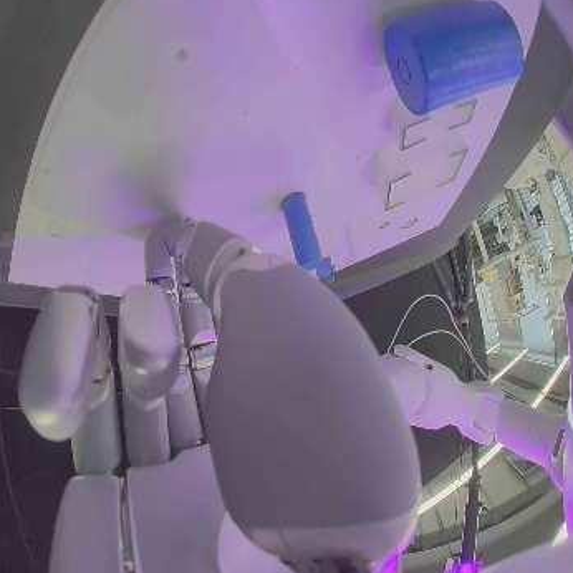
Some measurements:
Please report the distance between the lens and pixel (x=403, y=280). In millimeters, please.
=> Approx. 730mm.
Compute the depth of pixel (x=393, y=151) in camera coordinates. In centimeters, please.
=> Approx. 13.1cm.
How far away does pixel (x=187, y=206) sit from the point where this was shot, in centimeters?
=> Approx. 12.6cm.
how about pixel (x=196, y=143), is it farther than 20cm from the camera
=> No.
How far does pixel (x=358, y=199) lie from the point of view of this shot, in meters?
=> Approx. 0.189m.
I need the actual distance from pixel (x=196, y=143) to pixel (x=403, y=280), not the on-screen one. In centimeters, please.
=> Approx. 77.9cm.
